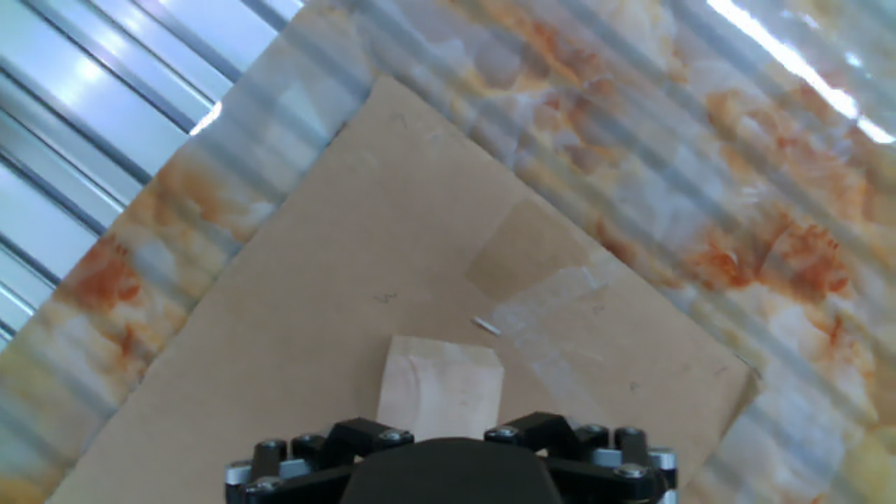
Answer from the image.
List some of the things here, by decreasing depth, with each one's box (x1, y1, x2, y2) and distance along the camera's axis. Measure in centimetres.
brown cardboard sheet: [52, 78, 753, 504]; 37.2 cm
corrugated metal panel: [0, 0, 302, 349]; 36.9 cm
wooden block: [377, 336, 504, 440]; 31.2 cm

